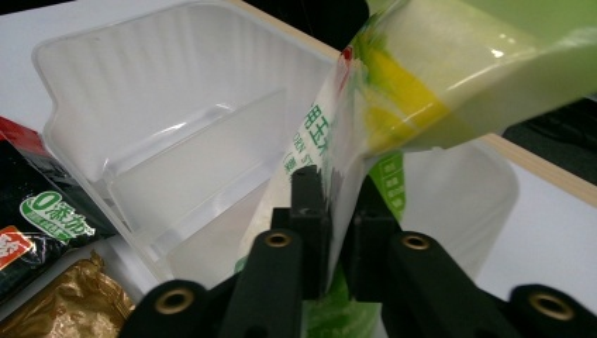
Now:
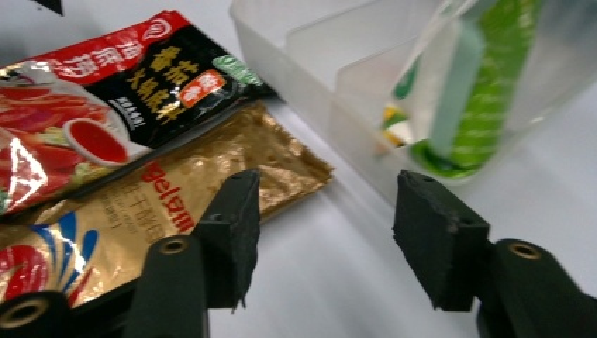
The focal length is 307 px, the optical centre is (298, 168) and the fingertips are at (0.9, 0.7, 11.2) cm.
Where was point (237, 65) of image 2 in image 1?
[57, 208]
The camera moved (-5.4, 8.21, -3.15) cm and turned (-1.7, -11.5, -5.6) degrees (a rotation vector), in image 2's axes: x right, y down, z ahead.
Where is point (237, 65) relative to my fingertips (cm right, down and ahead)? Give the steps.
Same point in image 1: (57, 208)
Lens distortion: small
Without the rotation = (57, 208) rotated by (1.7, 11.5, 5.6) degrees = (142, 177)
Shift in y = 177 - 65 = 112 px
Pixels from centre = 177 - 168 = 9 px
Depth = (focal length * move down - pixels from centre * move ahead) / shift = (307 * 8.21 - 9 * (-3.15)) / 112 = (2520.47 - (-28.35)) / 112 = 2548.82 / 112 = 22.8 cm
Right of the camera = (x - centre x) * depth / focal length = (237 - 298) * 22.8 / 307 = -4.5 cm
Down from the camera = (y - centre y) * depth / focal length = (65 - 168) * 22.8 / 307 = -7.6 cm
Offset = (right, down, depth) - fingertips = (-4.5, -7.6, 22.8) - (0.9, 0.7, 11.2) = (-5.4, -8.3, 11.6) cm
Between the fingers? no
